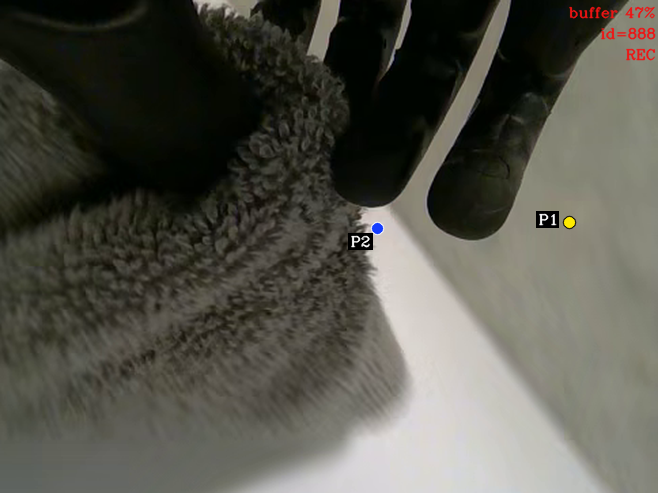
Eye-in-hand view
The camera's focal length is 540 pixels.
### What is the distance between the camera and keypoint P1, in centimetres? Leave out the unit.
59.2

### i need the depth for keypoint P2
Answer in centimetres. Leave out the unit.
61.2

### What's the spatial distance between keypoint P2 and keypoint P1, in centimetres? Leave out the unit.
20.6

